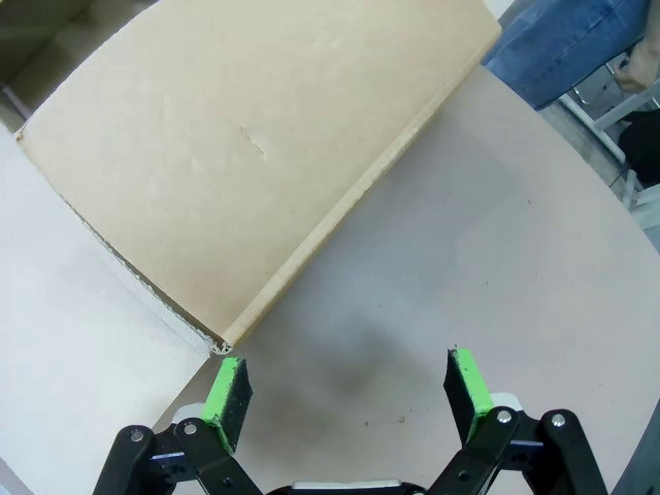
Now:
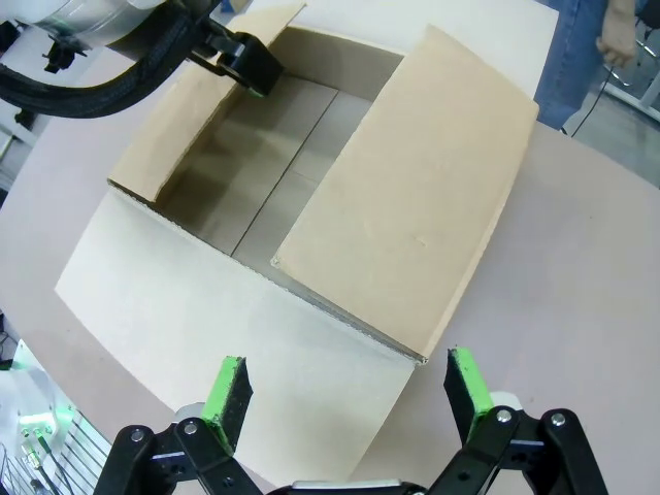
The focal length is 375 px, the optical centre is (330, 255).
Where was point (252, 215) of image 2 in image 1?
hidden
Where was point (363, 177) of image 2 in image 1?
[192, 29]
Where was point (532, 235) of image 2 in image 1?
[449, 202]
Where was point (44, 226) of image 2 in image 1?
out of view
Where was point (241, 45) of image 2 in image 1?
out of view
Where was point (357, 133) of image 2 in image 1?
out of view
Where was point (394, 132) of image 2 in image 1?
out of view
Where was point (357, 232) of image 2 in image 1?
[151, 109]
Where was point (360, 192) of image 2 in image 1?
[178, 49]
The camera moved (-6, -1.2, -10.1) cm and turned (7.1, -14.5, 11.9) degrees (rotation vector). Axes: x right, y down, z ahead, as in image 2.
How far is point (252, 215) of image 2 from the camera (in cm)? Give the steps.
In image 1: hidden, so can't triangulate
Estimated depth ≈ 40.9 cm
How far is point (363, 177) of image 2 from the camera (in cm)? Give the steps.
In image 1: (192, 29)
Lens distortion: too large to triangulate
Estimated depth ≈ 24.8 cm
